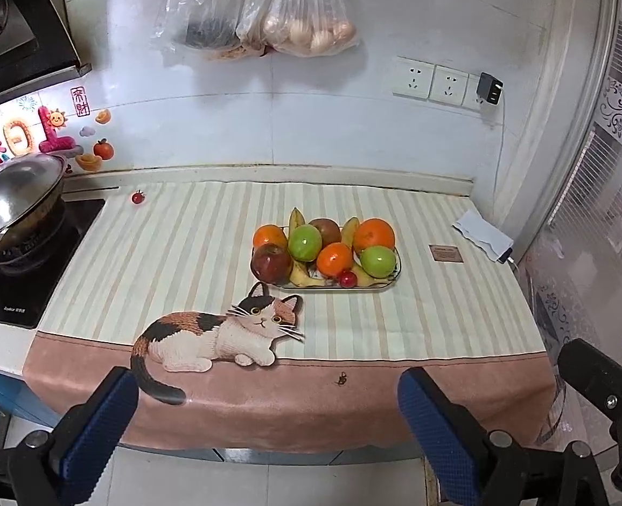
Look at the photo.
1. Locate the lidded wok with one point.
(11, 199)
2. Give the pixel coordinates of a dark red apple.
(271, 263)
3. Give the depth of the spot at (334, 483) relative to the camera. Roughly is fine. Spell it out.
nine hundred seventy-three millimetres
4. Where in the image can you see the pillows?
pillows not visible
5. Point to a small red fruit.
(137, 197)
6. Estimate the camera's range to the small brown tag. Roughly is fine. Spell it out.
six hundred eighty-six millimetres
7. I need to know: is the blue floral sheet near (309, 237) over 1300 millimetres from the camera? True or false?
no blue floral sheet in view
